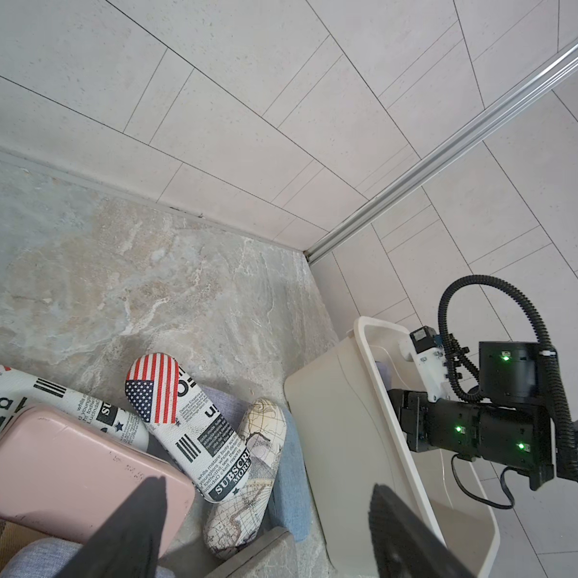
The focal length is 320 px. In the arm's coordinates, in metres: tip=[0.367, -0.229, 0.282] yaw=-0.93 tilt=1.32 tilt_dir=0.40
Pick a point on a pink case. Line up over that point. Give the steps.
Pink case: at (72, 466)
Going straight down, the gripper lands at: (52, 559)
Gap right in the picture ≈ -0.004 m
Gap up in the picture ≈ 0.054 m
Picture right, in the arm's axes = (cos(yaw), sin(yaw)) = (cos(-0.93), sin(-0.93)) = (0.598, -0.802)
Picture up, in the arm's axes = (-sin(yaw), cos(yaw)) = (0.802, 0.598)
Move = gap right · picture right + gap up · picture up = -0.004 · (0.598, -0.802) + 0.054 · (0.802, 0.598) = (0.041, 0.036) m
New position = tip + move = (0.367, -0.229) + (0.041, 0.036) = (0.408, -0.193) m
Distance to move = √(0.041² + 0.036²) = 0.055 m
Lined up before moving (within 0.02 m)? 0.055 ≥ 0.02, so no
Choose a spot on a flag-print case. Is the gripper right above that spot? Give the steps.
Flag-print case: at (172, 400)
Going straight down, the gripper lands at: (52, 559)
Gap right in the picture ≈ 0.062 m
Gap up in the picture ≈ 0.126 m
Picture right, in the arm's axes = (cos(yaw), sin(yaw)) = (cos(-0.93), sin(-0.93)) = (0.598, -0.802)
Picture up, in the arm's axes = (-sin(yaw), cos(yaw)) = (0.802, 0.598)
Move = gap right · picture right + gap up · picture up = 0.062 · (0.598, -0.802) + 0.126 · (0.802, 0.598) = (0.138, 0.026) m
New position = tip + move = (0.367, -0.229) + (0.138, 0.026) = (0.505, -0.203) m
Distance to move = √(0.138² + 0.026²) = 0.140 m
Lined up (within 0.02 m)? 0.140 ≥ 0.02, so no
